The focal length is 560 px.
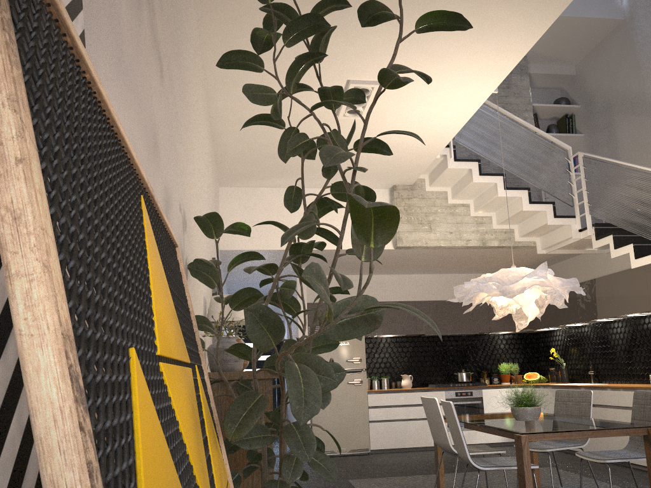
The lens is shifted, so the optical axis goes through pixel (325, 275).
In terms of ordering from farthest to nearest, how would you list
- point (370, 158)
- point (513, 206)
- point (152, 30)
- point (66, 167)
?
point (513, 206) → point (370, 158) → point (152, 30) → point (66, 167)

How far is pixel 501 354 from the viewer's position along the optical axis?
9.26 meters

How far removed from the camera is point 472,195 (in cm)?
723

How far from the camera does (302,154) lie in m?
2.42

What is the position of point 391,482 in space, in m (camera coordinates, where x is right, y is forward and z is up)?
(0.69, 5.89, -2.17)

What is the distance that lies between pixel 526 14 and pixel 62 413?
14.1 ft

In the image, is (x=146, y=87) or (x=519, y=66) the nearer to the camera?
(x=146, y=87)

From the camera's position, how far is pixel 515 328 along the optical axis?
9018 millimetres

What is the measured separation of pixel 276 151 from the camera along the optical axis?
20.0 ft

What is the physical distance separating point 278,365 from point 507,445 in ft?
25.1

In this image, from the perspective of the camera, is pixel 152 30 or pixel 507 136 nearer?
pixel 152 30

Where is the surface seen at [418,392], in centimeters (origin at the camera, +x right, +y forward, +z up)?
(137, 837, -175)

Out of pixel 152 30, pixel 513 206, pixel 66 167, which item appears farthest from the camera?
pixel 513 206

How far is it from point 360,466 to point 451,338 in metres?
3.05

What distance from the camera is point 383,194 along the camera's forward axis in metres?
7.47

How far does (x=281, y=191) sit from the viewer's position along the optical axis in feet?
23.9

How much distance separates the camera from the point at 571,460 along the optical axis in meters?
6.90

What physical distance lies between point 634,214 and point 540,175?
4.20ft

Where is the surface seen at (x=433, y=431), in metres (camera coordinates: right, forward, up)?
(0.95, 4.96, -1.38)

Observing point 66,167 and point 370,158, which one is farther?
point 370,158

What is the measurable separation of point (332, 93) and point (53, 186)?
2.00 metres

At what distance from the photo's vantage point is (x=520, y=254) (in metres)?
8.00

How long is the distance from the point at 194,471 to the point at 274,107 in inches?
65.8
